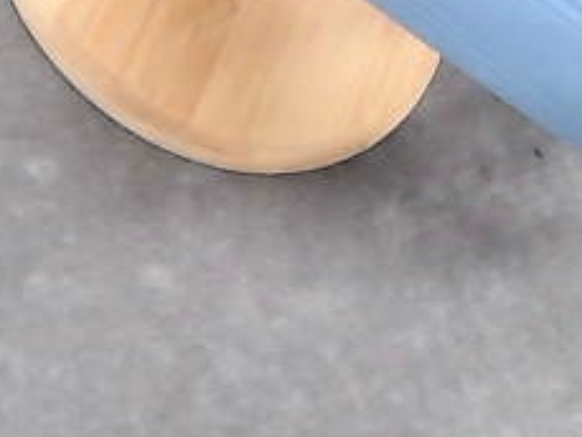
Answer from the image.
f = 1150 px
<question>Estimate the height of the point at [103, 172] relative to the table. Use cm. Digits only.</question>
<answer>0.0</answer>
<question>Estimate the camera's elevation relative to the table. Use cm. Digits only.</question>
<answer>29.9</answer>
